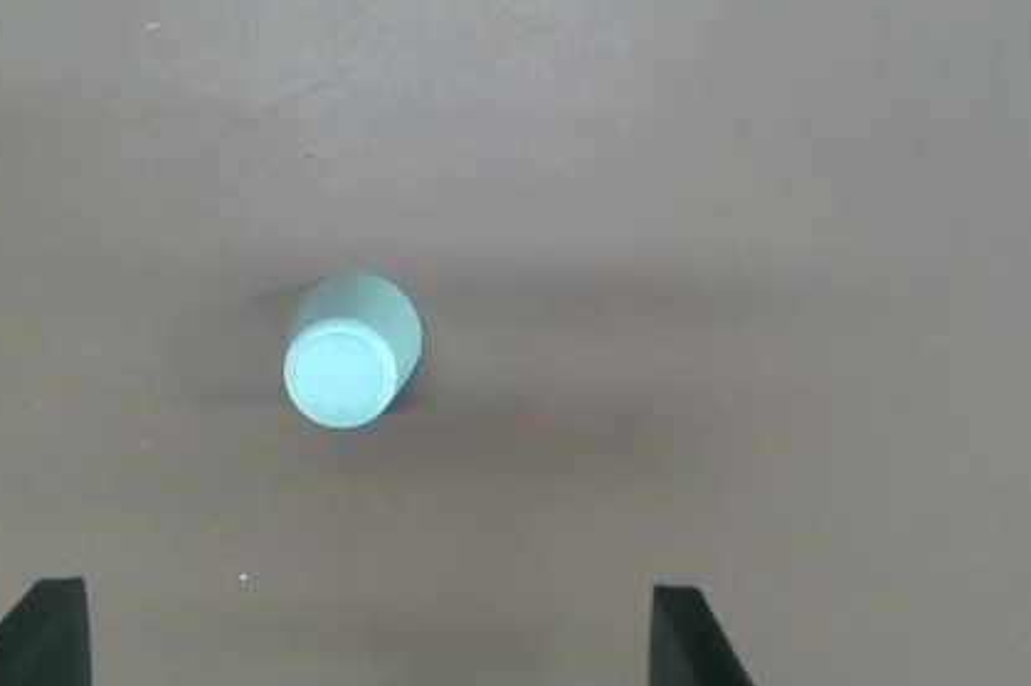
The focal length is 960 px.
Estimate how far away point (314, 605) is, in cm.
57.6
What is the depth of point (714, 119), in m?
0.529
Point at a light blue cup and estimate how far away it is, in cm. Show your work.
Pixel: (351, 356)
Edges: (294, 322), (407, 378)
Size in pixels = √((407 − 294)² + (378 − 322)²) = 126 px
Physical size ≈ 6.3 cm
Depth = focal length × physical size ÷ size in pixels = 960 × 6.3 ÷ 126 = 48.0 cm
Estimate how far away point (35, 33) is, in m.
0.529
